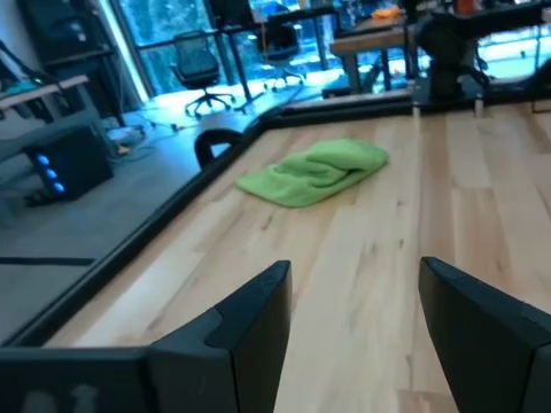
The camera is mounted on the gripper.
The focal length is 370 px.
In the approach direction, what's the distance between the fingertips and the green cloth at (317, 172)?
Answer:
35.7 cm
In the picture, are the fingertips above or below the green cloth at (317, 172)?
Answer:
below
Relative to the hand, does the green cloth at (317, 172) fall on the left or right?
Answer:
left
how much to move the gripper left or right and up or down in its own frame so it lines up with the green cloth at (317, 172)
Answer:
1.4 cm left, 5.9 cm down
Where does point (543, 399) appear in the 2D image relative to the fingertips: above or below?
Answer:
below
